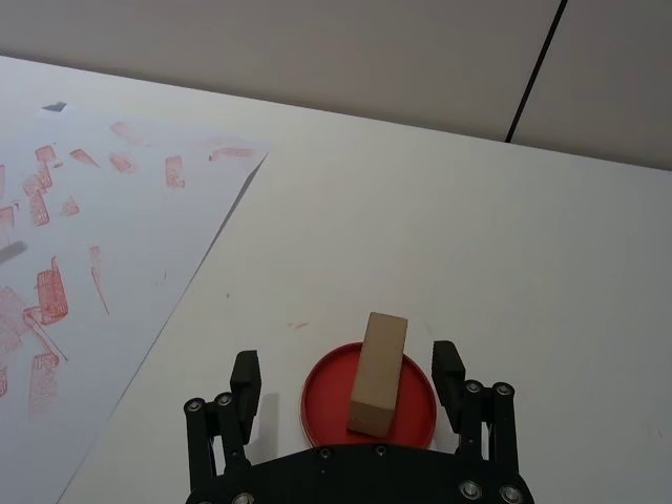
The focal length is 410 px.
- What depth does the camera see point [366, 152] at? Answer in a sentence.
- Measured from the camera, point [366, 152] is 355 mm away.
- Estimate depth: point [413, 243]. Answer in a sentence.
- The camera is separated from point [413, 243] by 289 mm.
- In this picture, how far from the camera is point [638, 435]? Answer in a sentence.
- Point [638, 435] appears at a camera distance of 209 mm.
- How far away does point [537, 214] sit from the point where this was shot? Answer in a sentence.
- Point [537, 214] appears at a camera distance of 319 mm.
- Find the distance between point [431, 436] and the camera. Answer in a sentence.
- The distance from the camera to point [431, 436] is 188 mm.
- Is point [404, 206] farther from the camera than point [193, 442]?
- Yes
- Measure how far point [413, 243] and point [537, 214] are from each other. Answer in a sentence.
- Point [413, 243] and point [537, 214] are 109 mm apart.
